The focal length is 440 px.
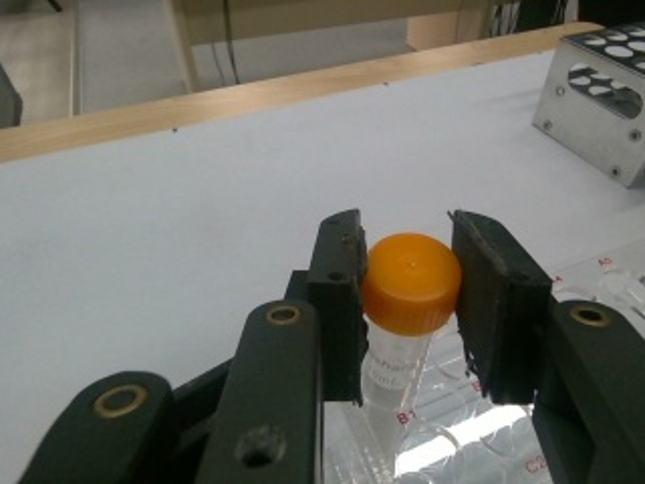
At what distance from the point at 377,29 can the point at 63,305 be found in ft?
8.637

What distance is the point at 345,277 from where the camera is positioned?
80 millimetres

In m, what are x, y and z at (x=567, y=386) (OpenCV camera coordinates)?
(0.036, 0.022, 0.062)

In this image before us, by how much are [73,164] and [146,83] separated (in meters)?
1.925

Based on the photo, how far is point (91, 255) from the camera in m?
0.269

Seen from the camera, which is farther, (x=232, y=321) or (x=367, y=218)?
(x=367, y=218)

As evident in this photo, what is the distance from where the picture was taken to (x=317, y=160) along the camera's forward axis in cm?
33.4

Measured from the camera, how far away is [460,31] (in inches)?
71.00

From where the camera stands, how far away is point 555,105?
333 millimetres

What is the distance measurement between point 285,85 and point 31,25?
2.894m

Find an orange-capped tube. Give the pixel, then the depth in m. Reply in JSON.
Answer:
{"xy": [410, 283], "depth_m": 0.091}

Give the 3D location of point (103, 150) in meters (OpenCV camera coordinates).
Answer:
(-0.167, -0.071, 0.352)

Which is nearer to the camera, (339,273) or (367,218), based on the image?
(339,273)

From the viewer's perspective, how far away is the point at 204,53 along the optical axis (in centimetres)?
146.5

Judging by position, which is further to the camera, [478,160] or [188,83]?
[188,83]

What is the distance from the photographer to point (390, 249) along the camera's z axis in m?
0.099

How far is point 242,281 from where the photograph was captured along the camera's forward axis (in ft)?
0.820

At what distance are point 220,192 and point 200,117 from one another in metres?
0.151
